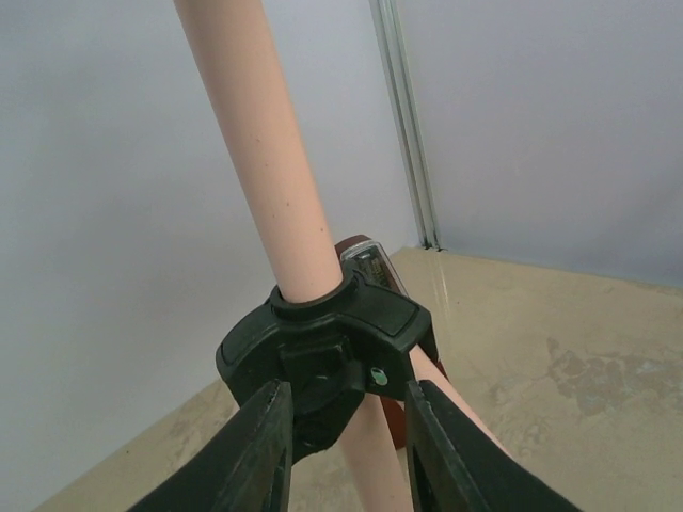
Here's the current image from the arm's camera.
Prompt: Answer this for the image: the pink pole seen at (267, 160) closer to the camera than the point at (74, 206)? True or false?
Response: True.

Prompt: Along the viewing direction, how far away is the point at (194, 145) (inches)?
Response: 20.6 inches.

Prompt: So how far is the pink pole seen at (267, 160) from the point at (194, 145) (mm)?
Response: 468 millimetres.

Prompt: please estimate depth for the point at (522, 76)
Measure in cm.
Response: 58.9 centimetres.

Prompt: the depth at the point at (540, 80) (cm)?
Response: 57.4 centimetres.

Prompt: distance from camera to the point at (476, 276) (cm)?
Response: 65.2 centimetres.

